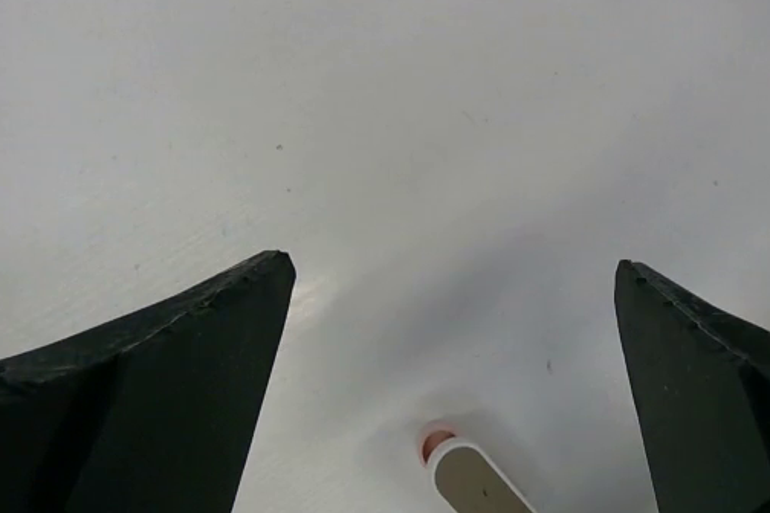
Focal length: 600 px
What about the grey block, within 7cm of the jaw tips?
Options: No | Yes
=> No
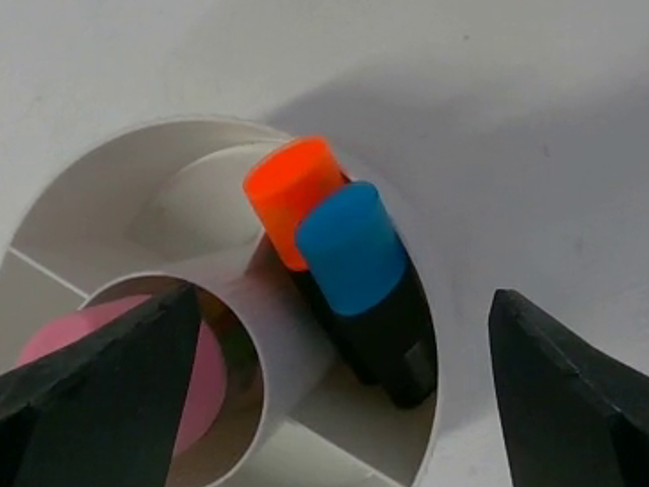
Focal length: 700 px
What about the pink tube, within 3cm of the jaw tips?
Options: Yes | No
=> No
